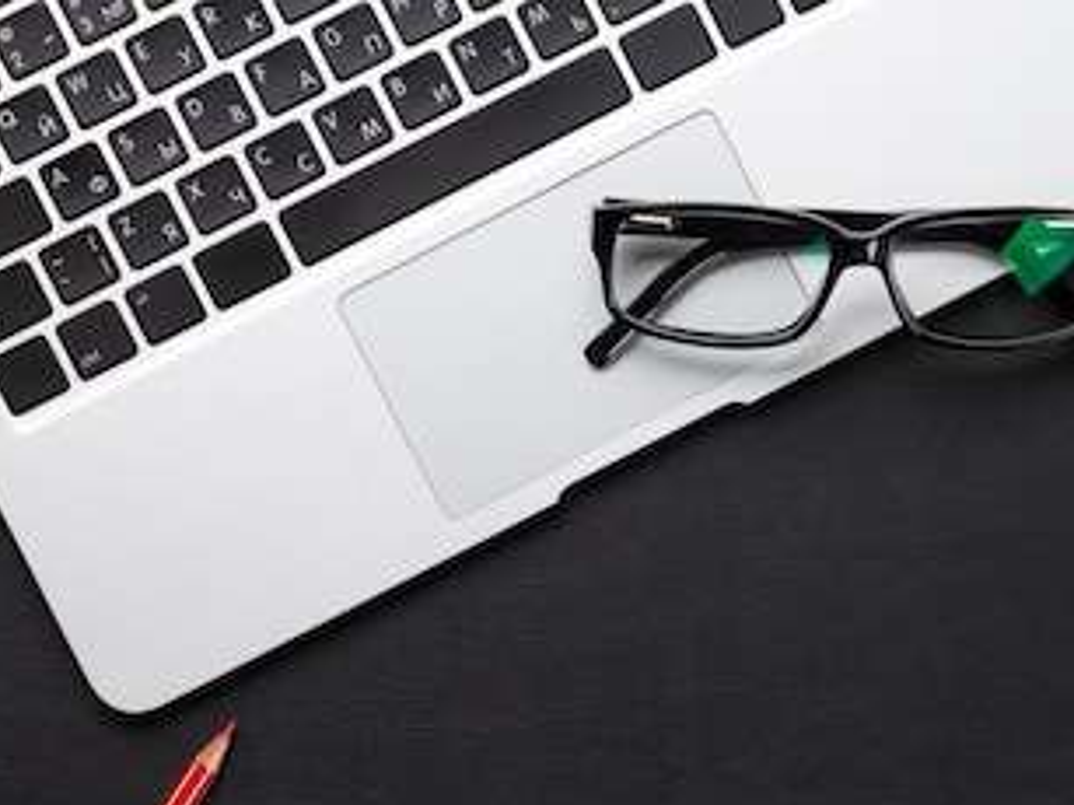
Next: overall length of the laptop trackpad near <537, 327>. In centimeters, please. Looks like 11.0 centimeters.
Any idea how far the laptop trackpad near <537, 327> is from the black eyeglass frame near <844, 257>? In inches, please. It comes to 3.2 inches.
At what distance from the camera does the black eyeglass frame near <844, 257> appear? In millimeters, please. Depth: 890 millimeters.
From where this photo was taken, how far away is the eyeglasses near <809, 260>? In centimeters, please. It's 89.9 centimeters away.
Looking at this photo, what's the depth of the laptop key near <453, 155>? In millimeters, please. I'd say 894 millimeters.
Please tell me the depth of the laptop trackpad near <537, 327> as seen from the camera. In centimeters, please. That's 90.5 centimeters.
